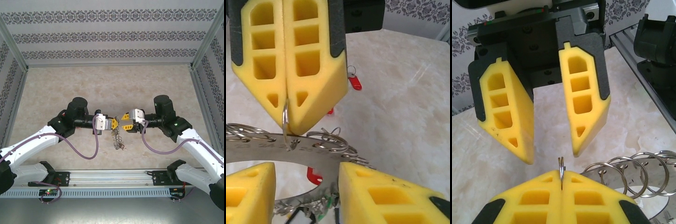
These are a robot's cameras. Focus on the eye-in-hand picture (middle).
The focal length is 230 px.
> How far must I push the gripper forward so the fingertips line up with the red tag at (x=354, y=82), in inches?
15.4in more.
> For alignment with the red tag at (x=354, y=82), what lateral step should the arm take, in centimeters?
My estimate is 10.8cm to the right.
